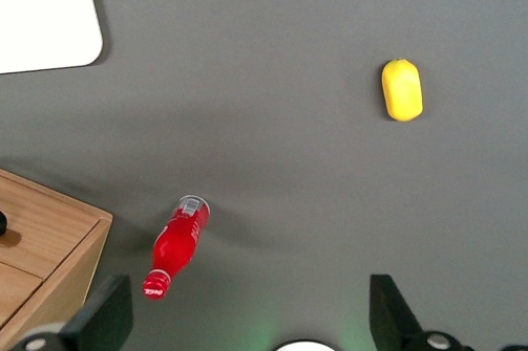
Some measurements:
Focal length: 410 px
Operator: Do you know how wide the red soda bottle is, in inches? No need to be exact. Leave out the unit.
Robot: 2
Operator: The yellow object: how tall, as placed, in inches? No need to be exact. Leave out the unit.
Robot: 2
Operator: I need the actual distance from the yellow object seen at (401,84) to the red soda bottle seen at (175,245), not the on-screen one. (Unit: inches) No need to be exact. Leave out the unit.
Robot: 14
